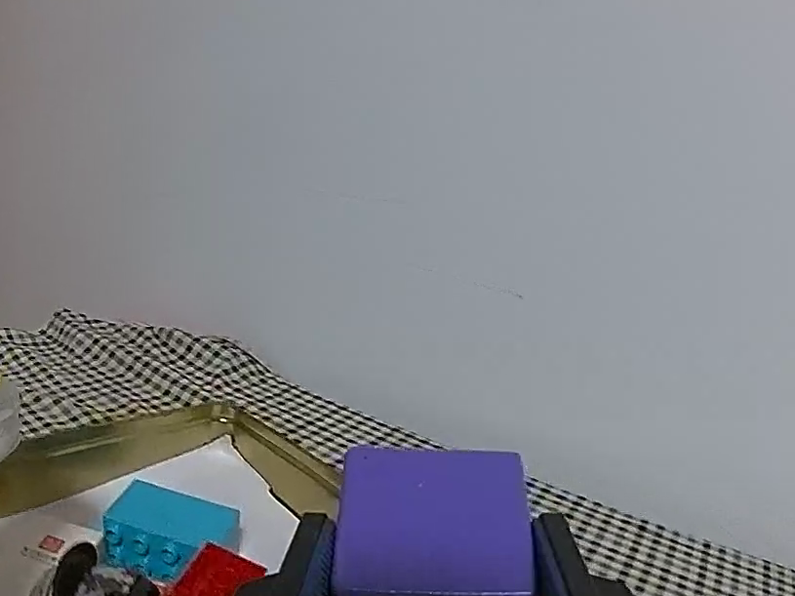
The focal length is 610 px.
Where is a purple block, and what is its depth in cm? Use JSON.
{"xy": [434, 558], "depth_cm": 11.1}
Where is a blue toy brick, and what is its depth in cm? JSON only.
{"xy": [153, 528], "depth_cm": 26.0}
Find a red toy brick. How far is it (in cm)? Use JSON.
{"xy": [213, 563], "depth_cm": 23.5}
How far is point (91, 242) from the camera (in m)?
0.600
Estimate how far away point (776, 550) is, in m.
0.393
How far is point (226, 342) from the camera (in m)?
0.552
